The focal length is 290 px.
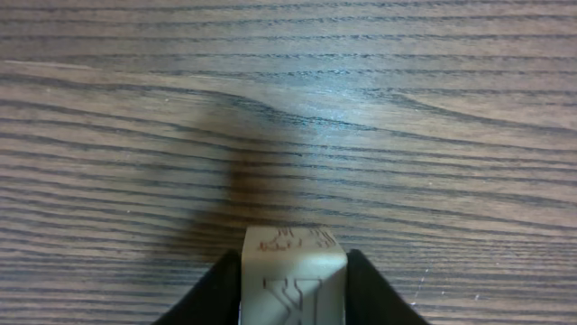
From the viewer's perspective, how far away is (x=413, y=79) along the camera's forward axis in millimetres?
118

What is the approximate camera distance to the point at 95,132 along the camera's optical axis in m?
0.110

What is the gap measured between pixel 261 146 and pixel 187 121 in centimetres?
3.0

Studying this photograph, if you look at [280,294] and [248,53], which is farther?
[248,53]

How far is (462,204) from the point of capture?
0.122 m

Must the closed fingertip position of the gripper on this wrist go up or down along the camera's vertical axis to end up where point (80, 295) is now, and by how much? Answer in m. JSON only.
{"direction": "down", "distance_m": 0.018}

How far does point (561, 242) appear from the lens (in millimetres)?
126

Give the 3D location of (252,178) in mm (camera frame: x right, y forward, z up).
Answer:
(-14, 115, -6)

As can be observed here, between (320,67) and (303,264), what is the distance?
75mm

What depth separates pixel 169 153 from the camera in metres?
0.113

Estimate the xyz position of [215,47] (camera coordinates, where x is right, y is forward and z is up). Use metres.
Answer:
(-0.029, 0.112, 0.044)

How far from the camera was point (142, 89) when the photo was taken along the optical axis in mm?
111

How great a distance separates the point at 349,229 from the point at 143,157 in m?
0.086

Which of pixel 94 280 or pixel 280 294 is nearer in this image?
pixel 280 294

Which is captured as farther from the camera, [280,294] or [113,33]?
[113,33]

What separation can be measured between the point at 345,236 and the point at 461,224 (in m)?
0.050

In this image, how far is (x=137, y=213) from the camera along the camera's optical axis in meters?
0.113

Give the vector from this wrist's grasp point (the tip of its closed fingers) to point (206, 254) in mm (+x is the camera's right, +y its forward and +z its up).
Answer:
(-32, 20, -2)

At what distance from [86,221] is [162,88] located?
0.194 ft

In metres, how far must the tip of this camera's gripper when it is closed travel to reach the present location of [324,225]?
0.029

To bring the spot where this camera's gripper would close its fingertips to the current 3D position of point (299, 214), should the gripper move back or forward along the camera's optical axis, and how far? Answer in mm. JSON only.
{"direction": "forward", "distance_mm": 22}

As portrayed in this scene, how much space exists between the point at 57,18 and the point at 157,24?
0.036 meters

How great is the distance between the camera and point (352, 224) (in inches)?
4.69

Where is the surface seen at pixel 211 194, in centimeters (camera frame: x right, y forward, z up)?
(-3.0, 11.4, -1.2)

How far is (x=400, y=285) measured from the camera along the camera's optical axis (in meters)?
0.122
